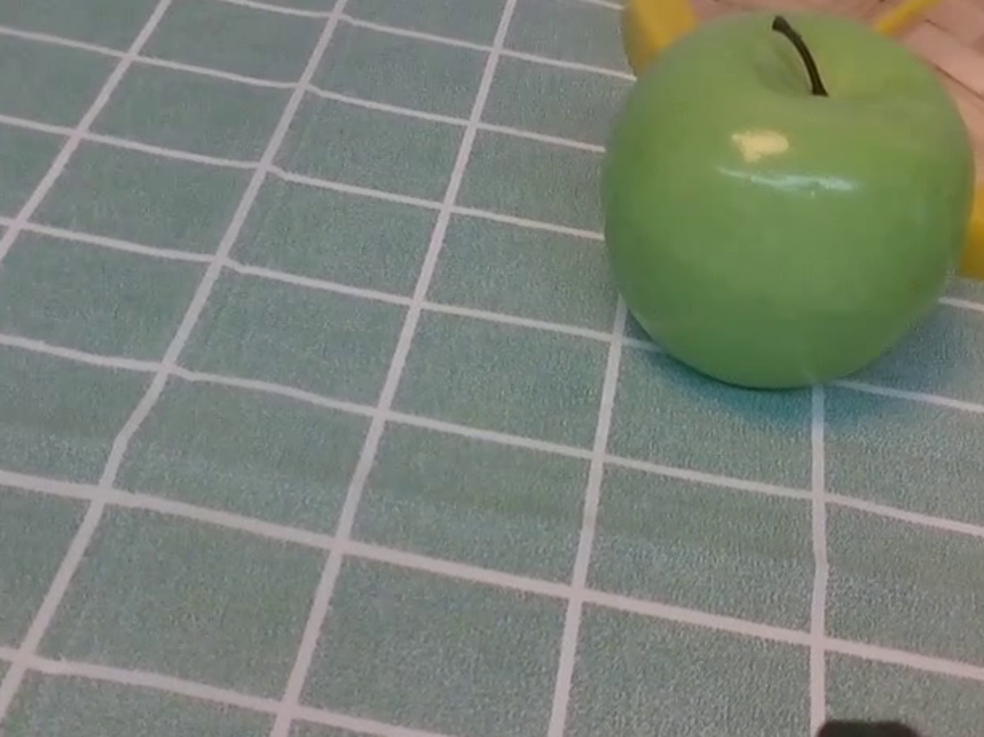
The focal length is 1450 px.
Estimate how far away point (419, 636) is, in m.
0.274
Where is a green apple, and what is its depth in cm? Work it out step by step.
Pixel: (785, 154)
Opposite edges: (788, 16), (788, 386)
Size in pixels = 386 - 16 = 370 px
Real size ≈ 7.9 cm
Distance from the camera = focal length · real size / size in pixels = 1450 · 7.9 / 370 = 31.0 cm
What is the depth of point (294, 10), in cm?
44.3
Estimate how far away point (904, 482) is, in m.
0.324
